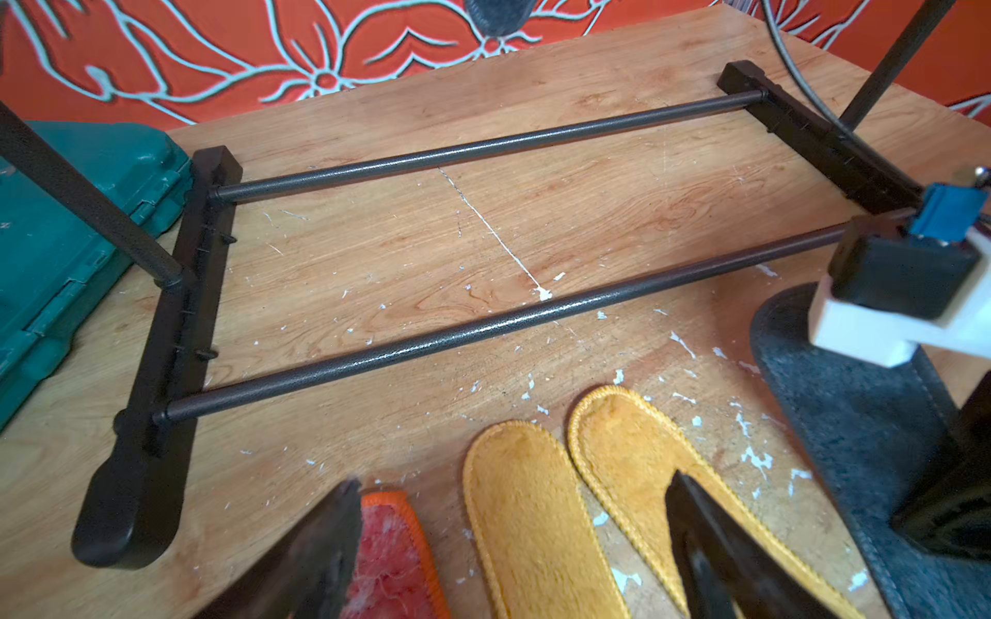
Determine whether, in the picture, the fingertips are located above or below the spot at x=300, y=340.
below
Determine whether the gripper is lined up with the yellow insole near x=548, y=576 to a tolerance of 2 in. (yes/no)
no
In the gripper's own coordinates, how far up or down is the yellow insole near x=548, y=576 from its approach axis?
down 9.8 cm
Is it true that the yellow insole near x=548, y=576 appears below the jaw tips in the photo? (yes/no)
yes
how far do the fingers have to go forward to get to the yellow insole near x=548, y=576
3.0 cm
